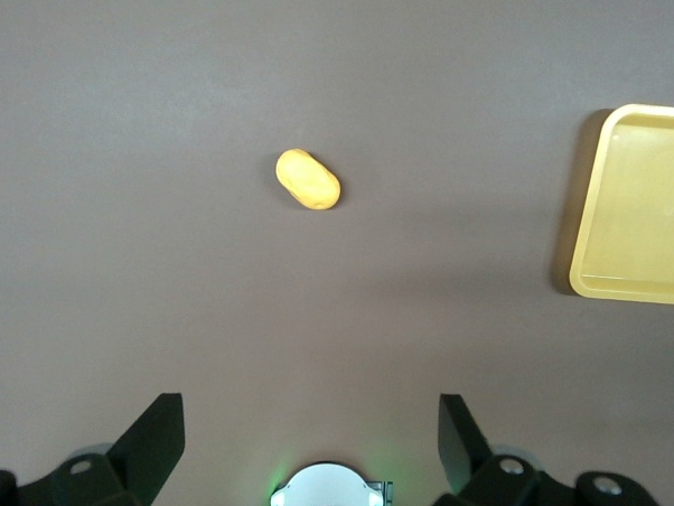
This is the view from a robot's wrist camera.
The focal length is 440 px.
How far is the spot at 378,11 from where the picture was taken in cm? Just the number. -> 54.3
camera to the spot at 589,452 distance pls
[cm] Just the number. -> 68.5
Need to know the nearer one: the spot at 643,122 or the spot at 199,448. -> spot at 643,122
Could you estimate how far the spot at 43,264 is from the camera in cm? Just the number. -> 62.5
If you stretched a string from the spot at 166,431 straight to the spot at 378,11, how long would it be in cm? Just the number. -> 55.3
